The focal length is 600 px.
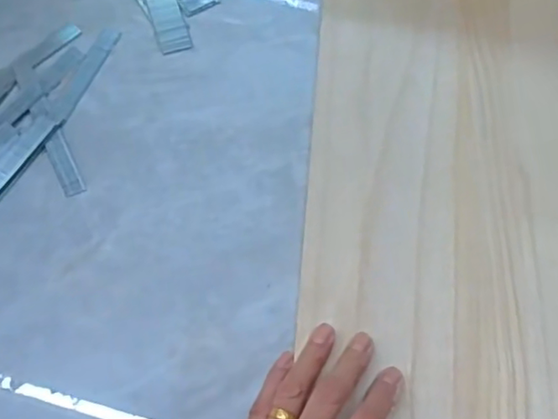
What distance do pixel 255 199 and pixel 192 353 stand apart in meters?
0.112

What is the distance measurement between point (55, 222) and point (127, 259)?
0.054 m

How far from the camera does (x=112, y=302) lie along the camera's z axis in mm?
375

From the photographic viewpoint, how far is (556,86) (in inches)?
17.60

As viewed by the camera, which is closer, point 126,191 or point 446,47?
point 126,191

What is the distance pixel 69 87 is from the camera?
0.444m

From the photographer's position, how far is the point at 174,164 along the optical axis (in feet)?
1.391

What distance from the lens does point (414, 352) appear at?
365 millimetres

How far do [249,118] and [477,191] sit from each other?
0.562 ft

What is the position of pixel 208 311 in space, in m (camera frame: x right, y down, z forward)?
(-0.045, 0.066, 0.384)

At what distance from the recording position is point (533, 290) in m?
0.383

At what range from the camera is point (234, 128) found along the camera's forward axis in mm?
437

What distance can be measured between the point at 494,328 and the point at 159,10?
1.124ft

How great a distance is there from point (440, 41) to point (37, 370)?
36.9 cm

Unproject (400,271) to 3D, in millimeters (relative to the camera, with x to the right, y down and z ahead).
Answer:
(80, 41, 387)

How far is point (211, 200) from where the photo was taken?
16.30 inches

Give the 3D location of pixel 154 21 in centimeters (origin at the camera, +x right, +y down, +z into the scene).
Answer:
(-9.7, -14.7, 47.2)

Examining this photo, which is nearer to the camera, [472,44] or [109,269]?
[109,269]

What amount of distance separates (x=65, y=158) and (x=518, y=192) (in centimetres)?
31.6

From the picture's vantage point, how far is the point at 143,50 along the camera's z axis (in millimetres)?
462

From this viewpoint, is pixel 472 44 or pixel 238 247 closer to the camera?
pixel 238 247
